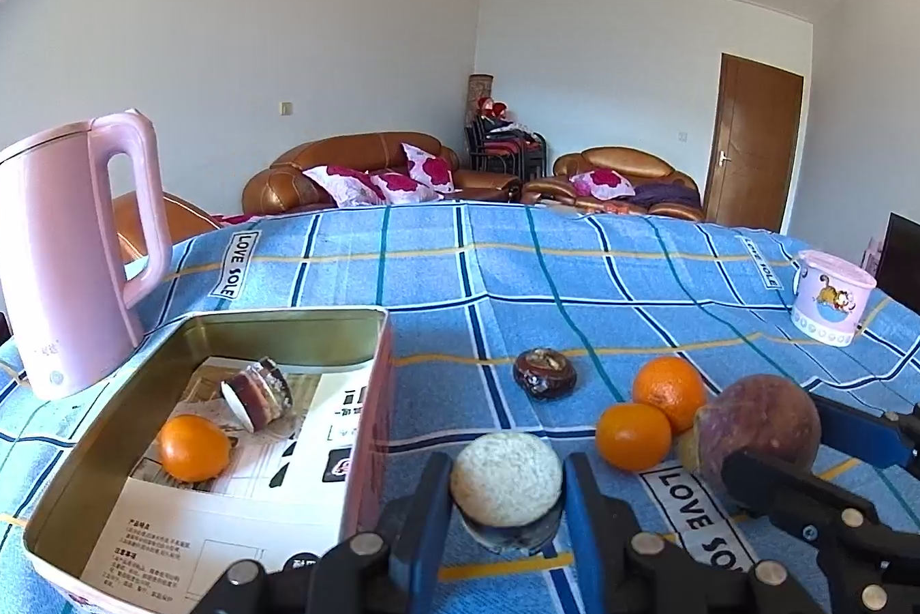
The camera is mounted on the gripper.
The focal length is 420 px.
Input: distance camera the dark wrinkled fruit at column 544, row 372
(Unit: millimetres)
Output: 250 mm
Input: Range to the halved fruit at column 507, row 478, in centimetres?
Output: 11.2 cm
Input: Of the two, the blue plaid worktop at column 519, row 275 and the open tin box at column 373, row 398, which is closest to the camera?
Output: the open tin box
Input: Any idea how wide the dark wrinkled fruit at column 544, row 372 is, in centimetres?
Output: 3.9 cm
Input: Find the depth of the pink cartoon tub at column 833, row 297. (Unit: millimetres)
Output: 342 mm
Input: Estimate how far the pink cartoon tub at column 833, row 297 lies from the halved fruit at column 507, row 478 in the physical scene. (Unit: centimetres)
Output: 43.0 cm
